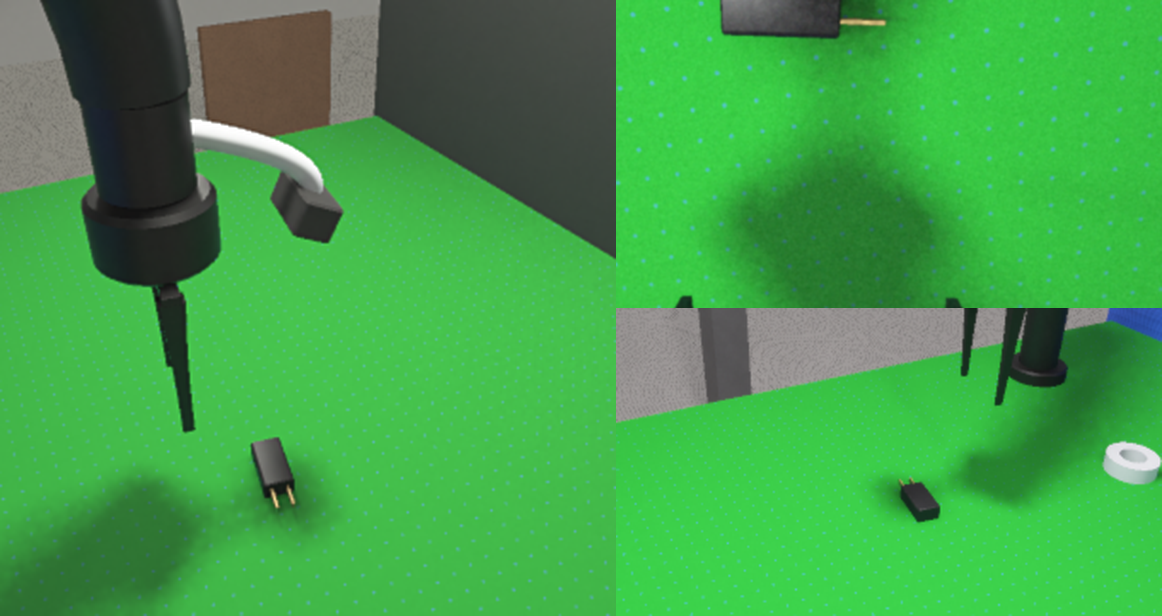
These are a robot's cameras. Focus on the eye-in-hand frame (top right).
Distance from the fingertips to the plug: 124mm.
